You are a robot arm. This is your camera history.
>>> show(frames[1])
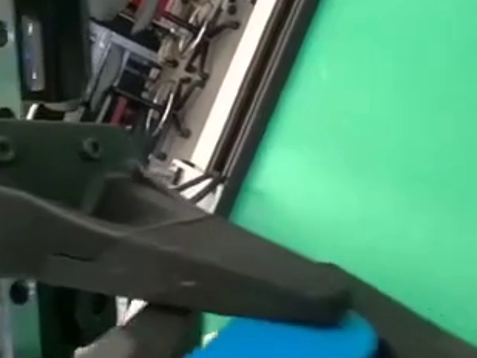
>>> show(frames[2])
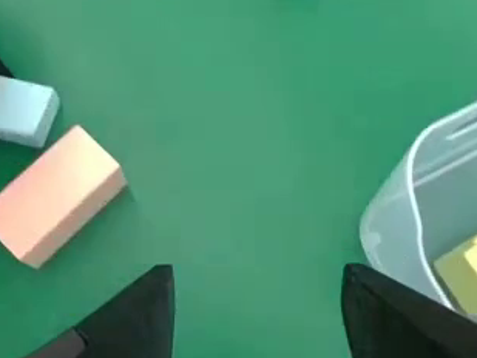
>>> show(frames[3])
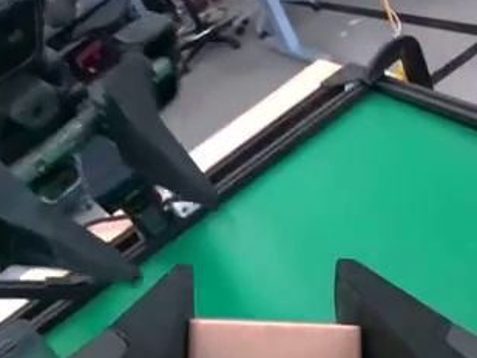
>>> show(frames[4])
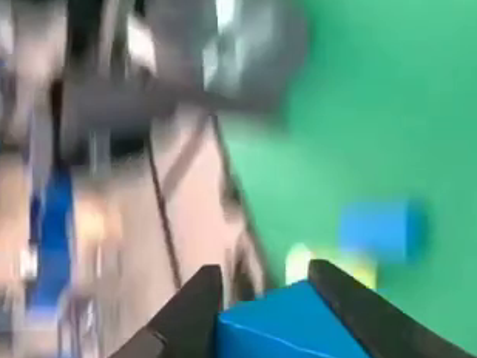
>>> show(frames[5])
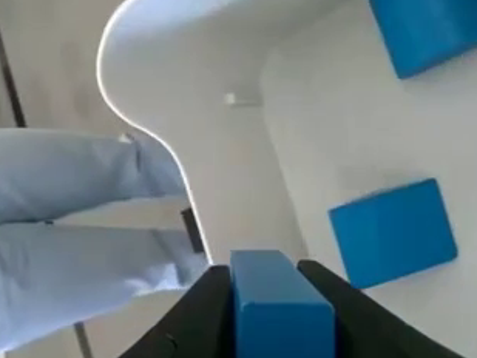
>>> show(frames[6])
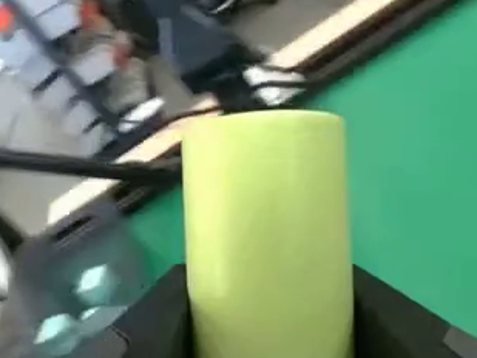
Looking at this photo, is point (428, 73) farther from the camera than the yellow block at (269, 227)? yes
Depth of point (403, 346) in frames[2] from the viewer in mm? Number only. 79
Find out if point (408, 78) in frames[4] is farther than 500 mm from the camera no
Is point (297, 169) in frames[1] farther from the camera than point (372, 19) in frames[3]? no
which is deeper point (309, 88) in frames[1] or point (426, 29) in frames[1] point (309, 88) in frames[1]
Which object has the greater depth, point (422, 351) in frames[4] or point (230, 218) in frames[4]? point (230, 218) in frames[4]
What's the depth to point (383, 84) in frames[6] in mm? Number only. 582
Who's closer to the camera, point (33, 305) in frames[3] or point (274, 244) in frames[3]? point (274, 244) in frames[3]
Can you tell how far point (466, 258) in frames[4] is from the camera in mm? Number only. 299
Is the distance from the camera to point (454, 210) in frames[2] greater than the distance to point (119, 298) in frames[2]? yes
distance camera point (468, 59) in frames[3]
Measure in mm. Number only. 2043
